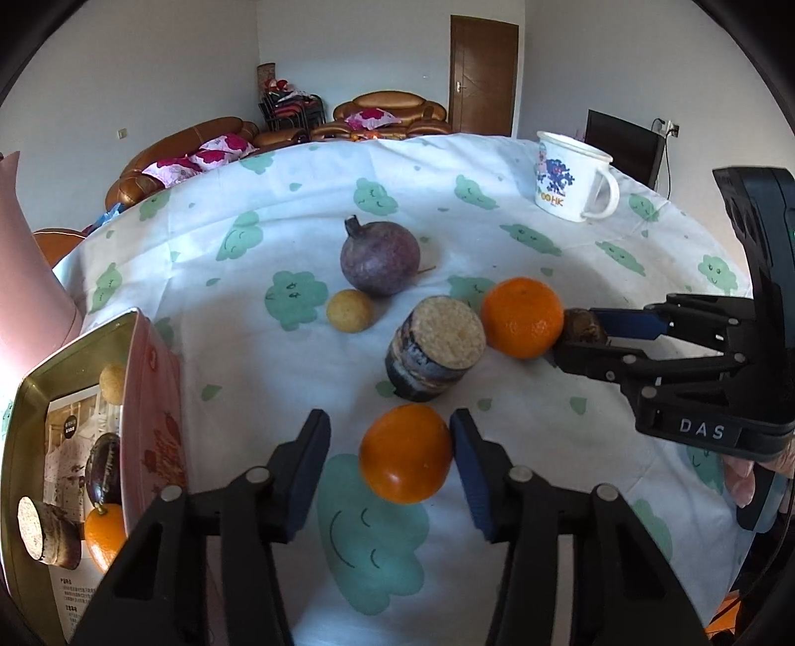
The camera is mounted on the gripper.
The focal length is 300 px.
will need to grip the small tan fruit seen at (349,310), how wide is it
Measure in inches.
1.1 in.
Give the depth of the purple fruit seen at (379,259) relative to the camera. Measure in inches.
6.8 in.
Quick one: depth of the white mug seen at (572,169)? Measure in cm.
25.4 cm.
